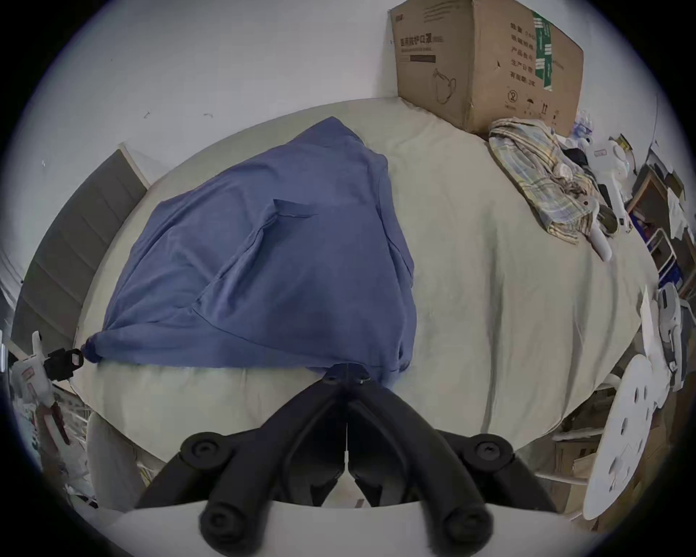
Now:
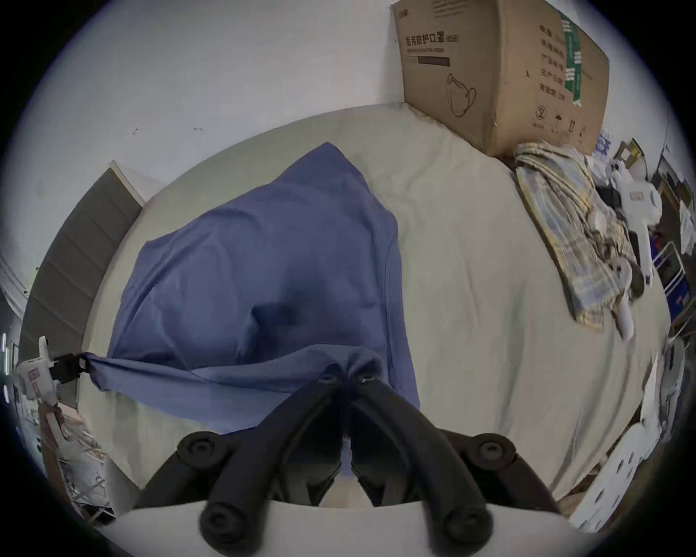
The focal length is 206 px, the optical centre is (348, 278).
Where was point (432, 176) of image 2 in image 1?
[417, 141]
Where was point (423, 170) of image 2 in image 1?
[410, 138]
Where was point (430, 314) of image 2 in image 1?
[416, 214]
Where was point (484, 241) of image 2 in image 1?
[458, 177]
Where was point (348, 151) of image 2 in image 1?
[348, 127]
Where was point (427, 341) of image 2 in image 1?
[415, 229]
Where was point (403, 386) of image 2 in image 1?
[398, 249]
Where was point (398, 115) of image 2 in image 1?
[392, 106]
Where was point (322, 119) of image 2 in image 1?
[324, 108]
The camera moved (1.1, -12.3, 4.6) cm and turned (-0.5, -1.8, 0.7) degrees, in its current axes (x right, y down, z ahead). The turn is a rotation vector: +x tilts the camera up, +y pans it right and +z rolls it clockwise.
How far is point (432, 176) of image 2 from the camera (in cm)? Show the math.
In image 1: (417, 141)
Lens distortion: too large to triangulate
Estimated depth ≈ 31.2 cm
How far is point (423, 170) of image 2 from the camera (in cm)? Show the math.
In image 1: (410, 138)
Lens distortion: too large to triangulate
Estimated depth ≈ 32.4 cm
